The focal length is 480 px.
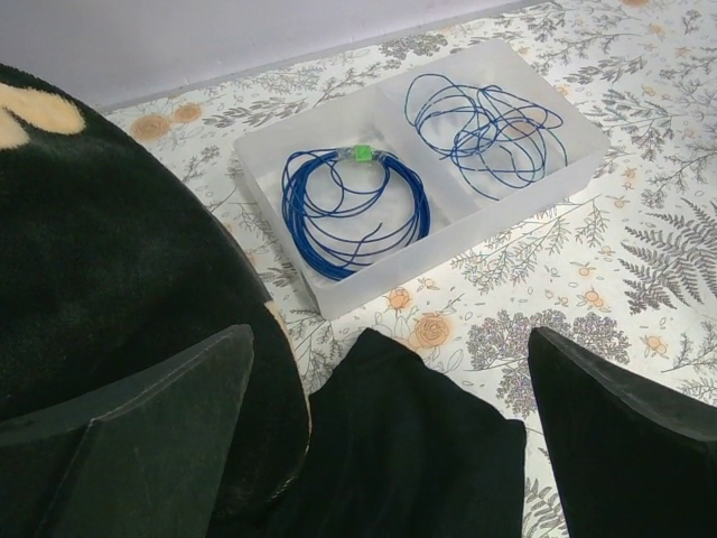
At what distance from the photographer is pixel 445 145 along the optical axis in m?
0.484

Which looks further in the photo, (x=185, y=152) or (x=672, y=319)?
(x=185, y=152)

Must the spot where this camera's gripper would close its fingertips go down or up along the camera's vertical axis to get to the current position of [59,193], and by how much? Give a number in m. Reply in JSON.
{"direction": "up", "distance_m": 0.052}

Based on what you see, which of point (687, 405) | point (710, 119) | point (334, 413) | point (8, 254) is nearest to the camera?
point (687, 405)

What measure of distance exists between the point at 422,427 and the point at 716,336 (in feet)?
0.855

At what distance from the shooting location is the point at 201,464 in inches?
4.47

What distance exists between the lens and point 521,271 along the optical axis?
0.412 metres

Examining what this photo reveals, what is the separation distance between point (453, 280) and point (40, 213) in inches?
11.68

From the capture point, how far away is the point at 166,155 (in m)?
0.499

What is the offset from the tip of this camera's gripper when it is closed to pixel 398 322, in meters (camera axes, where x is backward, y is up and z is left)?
(-0.247, -0.024, -0.023)

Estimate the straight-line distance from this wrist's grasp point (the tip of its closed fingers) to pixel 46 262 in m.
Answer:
0.144

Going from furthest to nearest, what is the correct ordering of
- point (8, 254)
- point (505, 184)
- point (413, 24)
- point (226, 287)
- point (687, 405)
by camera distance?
point (413, 24), point (505, 184), point (226, 287), point (8, 254), point (687, 405)

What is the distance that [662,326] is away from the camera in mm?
379

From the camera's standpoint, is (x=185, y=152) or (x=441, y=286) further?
(x=185, y=152)

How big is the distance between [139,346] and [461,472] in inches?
7.92

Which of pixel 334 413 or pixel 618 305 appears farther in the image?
pixel 618 305

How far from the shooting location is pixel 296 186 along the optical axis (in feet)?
1.478

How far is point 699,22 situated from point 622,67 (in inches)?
5.79

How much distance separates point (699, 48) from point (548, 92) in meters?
0.263

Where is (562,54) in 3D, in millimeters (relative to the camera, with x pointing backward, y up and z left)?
(-548, 253, -241)

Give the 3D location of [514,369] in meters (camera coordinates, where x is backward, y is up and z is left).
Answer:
(-0.370, -0.079, -0.124)

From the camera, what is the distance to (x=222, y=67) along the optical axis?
559 millimetres

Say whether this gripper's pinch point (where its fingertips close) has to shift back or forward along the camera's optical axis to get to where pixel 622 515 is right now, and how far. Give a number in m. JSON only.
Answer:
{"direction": "back", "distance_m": 0.064}

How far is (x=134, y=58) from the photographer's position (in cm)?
51.7

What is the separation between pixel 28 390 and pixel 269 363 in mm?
124

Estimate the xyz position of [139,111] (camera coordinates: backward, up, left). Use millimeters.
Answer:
(-531, 167, 231)

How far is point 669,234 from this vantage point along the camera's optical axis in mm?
421
